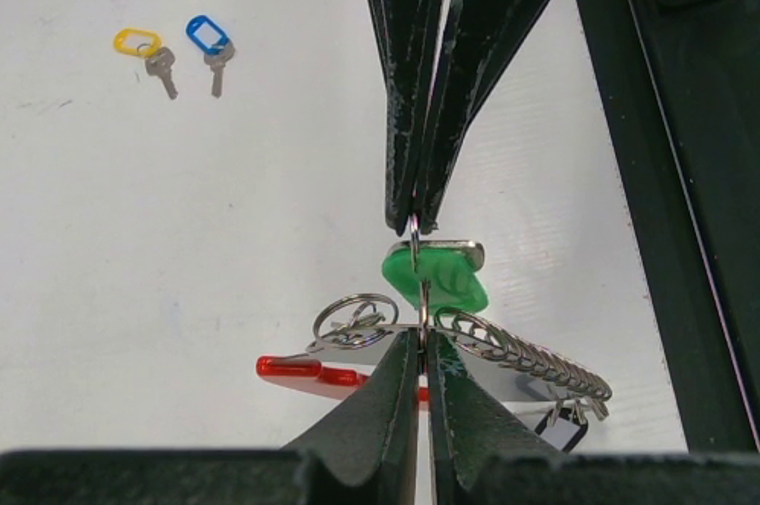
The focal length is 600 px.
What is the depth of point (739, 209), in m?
0.337
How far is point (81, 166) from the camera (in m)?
0.459
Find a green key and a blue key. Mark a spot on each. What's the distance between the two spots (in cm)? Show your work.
Green key: pixel (448, 263), depth ~ 14.7 cm
Blue key: pixel (210, 40), depth ~ 46.7 cm
Offset in the image plane ~ 25.5 cm
Depth offset = 46.7 - 14.7 = 32.0 cm
Total distance = sqrt(offset in the image plane**2 + depth offset**2) = sqrt(25.5**2 + 32.0**2) = 40.9 cm
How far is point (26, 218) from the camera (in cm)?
45.4
